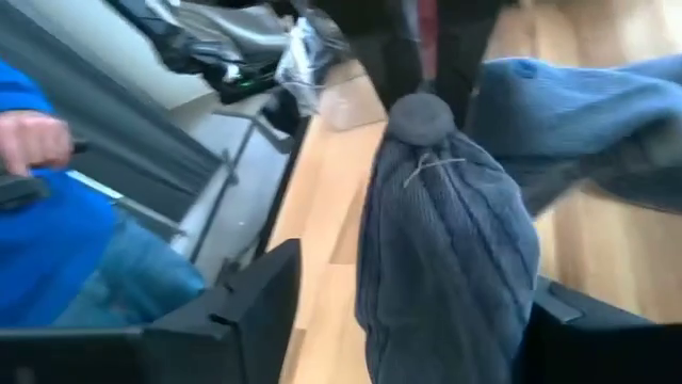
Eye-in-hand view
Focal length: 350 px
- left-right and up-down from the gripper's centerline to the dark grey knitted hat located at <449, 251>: 0.01 metres to the right, 0.02 metres up
